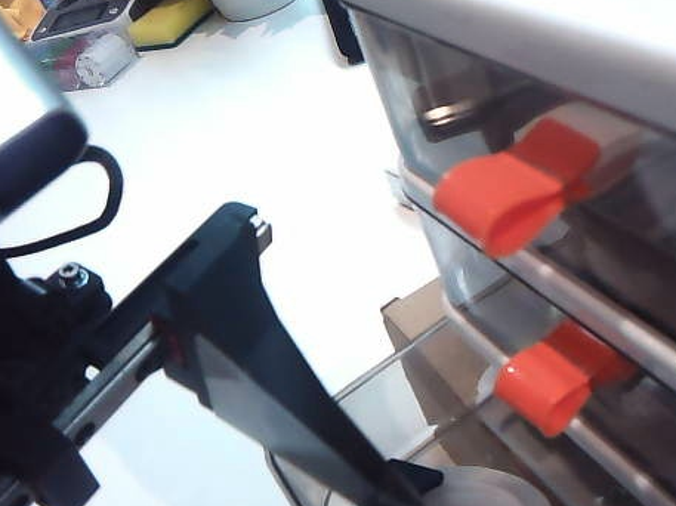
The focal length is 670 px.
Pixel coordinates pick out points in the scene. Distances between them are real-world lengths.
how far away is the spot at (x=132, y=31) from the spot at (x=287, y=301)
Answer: approximately 0.636 m
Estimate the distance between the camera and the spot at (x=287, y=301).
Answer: approximately 0.459 m
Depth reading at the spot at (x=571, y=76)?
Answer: approximately 0.086 m
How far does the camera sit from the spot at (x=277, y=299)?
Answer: approximately 0.465 m
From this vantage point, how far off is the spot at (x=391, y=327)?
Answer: approximately 0.283 m
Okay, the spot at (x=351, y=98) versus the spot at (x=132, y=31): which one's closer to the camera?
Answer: the spot at (x=351, y=98)
